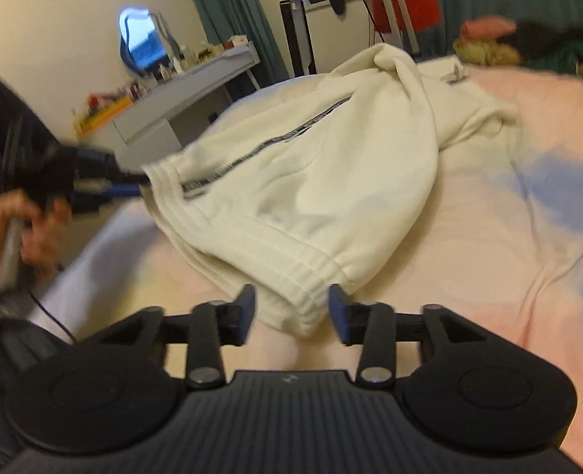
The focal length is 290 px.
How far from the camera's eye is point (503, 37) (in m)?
0.758

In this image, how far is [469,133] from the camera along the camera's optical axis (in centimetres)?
31.2

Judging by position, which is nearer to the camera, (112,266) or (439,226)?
(439,226)

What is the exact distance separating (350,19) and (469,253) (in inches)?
69.31

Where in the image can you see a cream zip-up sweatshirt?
(306, 182)

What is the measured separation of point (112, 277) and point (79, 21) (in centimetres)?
175.2

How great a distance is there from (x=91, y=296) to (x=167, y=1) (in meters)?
2.179

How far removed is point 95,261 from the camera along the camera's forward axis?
1.342ft

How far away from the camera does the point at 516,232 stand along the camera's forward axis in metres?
0.210

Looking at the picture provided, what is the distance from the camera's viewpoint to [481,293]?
0.613 feet

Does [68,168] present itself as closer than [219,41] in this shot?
Yes

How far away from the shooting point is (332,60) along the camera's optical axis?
164.6 centimetres

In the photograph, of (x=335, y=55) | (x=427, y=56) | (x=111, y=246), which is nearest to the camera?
(x=111, y=246)

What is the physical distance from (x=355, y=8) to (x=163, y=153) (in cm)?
136.8

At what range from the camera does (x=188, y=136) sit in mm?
1864

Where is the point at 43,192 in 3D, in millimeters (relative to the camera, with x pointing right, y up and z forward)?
(-252, 41, 215)

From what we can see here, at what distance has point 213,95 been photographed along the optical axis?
6.494ft

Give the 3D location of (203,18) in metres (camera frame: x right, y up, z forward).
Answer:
(-0.676, 1.656, 1.705)
